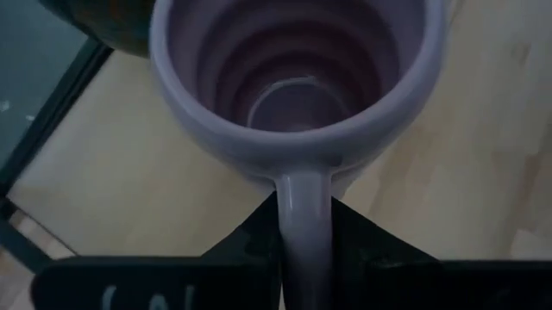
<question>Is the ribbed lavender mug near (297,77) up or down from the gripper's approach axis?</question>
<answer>up</answer>
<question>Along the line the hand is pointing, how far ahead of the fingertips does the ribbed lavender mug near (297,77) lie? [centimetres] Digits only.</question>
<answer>6</answer>
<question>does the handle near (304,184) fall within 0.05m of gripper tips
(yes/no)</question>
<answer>Yes.</answer>
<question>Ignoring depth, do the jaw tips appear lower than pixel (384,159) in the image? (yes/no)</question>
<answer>Yes.</answer>
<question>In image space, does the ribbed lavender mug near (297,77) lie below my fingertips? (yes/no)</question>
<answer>No.</answer>
